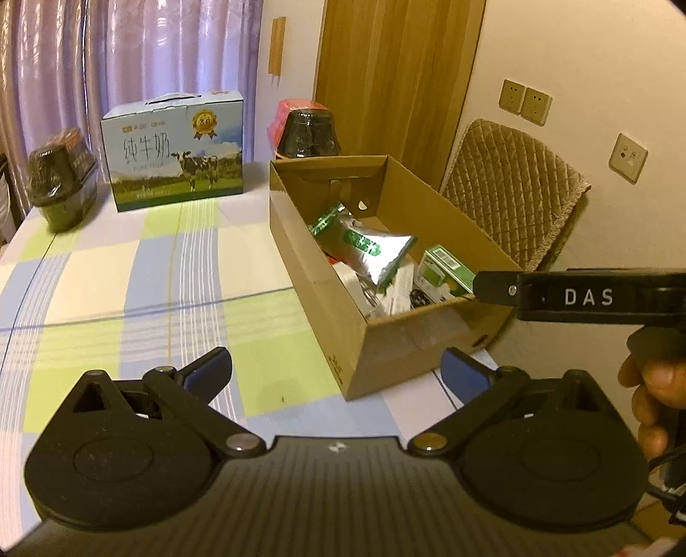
**How far off is the green carton at column 446, row 268 from whoever took this picture?**
approx. 14.9 inches

**How far off is the blue milk carton box at column 176, row 150 from whoever took this picture?**
approx. 20.1 inches

**How far off is the open cardboard box at column 399, row 343 from whoever took this picture?**
approx. 10.9 inches

**How far off is the padded chair at column 515, row 189 from whoever took this picture?**
approx. 28.6 inches

**How far off is the checked tablecloth at column 129, row 274 from whoever took this picture?**
approx. 16.5 inches

**How far off is the point at column 422, row 357 from whoever took this picture?**
approx. 12.7 inches

**What depth does the camera see the red lid at column 279, row 129 at?**
approx. 23.0 inches

